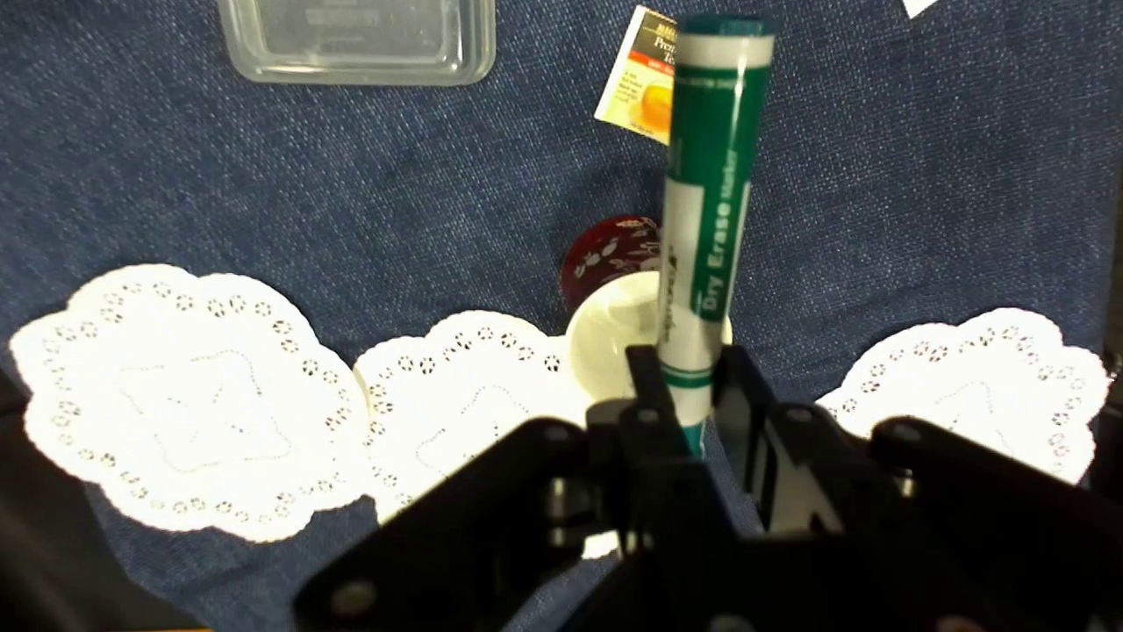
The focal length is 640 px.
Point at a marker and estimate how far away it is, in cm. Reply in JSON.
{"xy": [723, 64], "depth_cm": 11.6}
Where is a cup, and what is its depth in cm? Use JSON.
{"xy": [610, 266], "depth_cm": 35.7}
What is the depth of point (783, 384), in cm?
47.8
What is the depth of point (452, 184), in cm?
39.7
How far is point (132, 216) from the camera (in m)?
0.397
